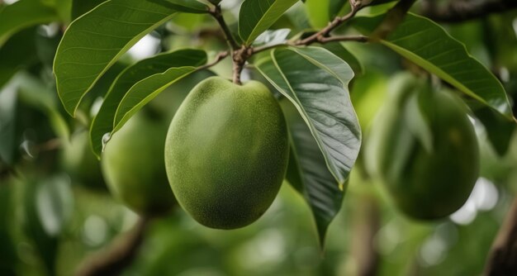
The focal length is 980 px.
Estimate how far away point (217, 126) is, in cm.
56.8
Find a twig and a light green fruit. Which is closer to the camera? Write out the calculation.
Twig: pixel (320, 41), depth ≈ 62.3 cm
Light green fruit: pixel (226, 153), depth ≈ 56.4 cm
Comparison: 56.4 < 62.3
Closer: light green fruit
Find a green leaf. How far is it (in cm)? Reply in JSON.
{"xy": [441, 59], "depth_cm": 61.6}
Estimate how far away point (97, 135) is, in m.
0.608
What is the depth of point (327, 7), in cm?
69.7
